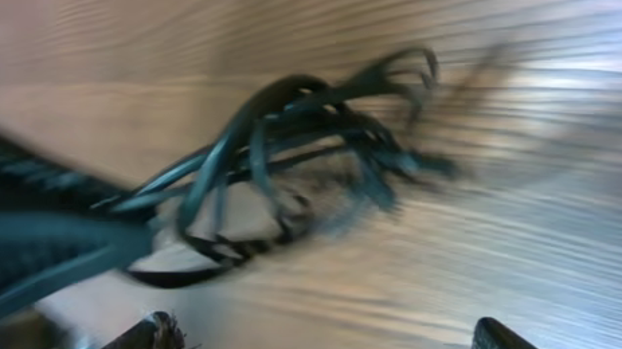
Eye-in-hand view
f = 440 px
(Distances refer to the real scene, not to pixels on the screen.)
Tell me how far it is between the spot at <481, 253> and the spot at <129, 94>.

15.7 in.

depth from camera for the spot at <104, 332>

27.6 in.

need distance the spot at <43, 281> to the spot at <394, 102>

8.2 in.

Work out how far the spot at <243, 321> is from the camera's viewpoint.

17.3 in.

How far is the spot at <243, 321> to the spot at <355, 193>?

8.2 in.

distance from camera to the spot at <129, 94>?

19.0 in.

